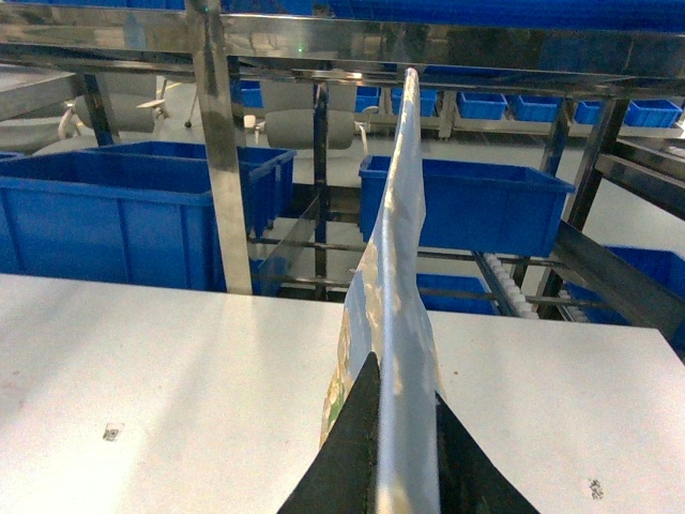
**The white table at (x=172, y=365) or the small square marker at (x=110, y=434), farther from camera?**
the white table

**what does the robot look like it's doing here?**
Holding something over a table

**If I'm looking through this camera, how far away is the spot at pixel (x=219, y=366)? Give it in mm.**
approximately 496mm

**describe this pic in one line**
A long pale bluish-white and tan item stands upright in front of the camera over a white surface, with metal racks and blue bins behind it.

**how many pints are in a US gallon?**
There are 8 US pints in a US gallon.

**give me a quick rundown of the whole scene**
A white work surface fills the lower part of the view, with a tall, narrow, pale item and dark gripper parts in front. Behind it are metal racks holding blue bins, with some pale robot-arm-like equipment further back.

